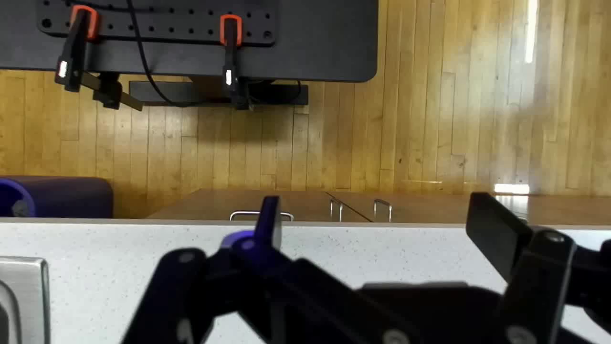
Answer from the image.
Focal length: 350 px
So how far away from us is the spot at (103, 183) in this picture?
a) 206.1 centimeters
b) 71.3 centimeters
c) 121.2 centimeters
c) 121.2 centimeters

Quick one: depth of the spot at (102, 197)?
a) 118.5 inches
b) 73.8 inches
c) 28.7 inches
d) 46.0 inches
d) 46.0 inches

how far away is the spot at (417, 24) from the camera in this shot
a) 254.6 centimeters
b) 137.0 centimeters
b) 137.0 centimeters

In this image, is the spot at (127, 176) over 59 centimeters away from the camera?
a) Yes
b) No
a) Yes

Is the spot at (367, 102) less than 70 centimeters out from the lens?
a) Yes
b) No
b) No

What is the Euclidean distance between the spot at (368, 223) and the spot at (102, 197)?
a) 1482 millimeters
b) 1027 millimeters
b) 1027 millimeters

